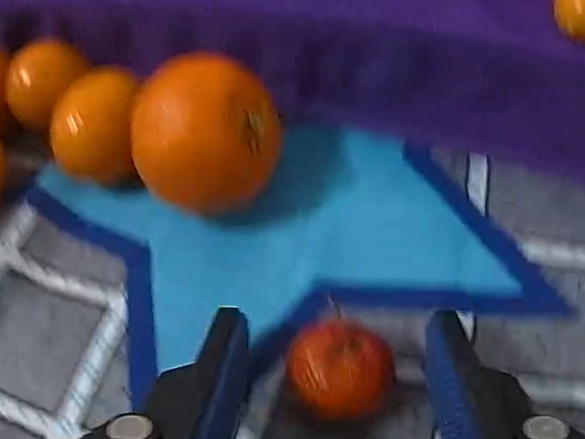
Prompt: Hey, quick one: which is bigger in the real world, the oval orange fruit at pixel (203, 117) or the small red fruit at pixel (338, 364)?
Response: oval orange fruit

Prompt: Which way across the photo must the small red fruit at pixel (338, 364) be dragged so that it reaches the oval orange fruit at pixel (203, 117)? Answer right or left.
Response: left

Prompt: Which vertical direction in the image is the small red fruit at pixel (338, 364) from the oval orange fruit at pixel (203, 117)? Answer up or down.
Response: down

